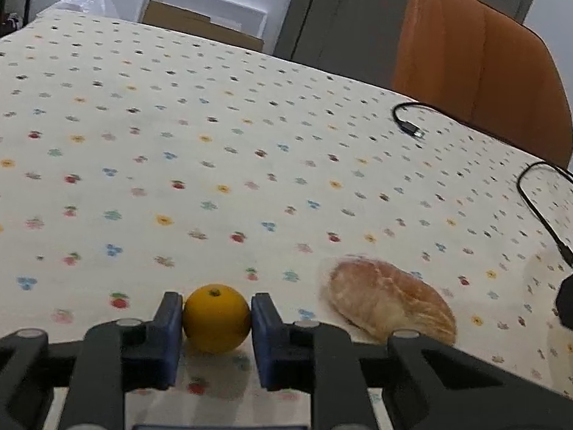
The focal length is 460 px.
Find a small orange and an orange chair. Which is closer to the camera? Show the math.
Small orange: pixel (217, 317), depth ≈ 14.1 cm
Orange chair: pixel (481, 70), depth ≈ 63.6 cm
Comparison: 14.1 < 63.6
Answer: small orange
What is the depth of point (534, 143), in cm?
66.2
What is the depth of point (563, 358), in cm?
20.6
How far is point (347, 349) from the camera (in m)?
0.091
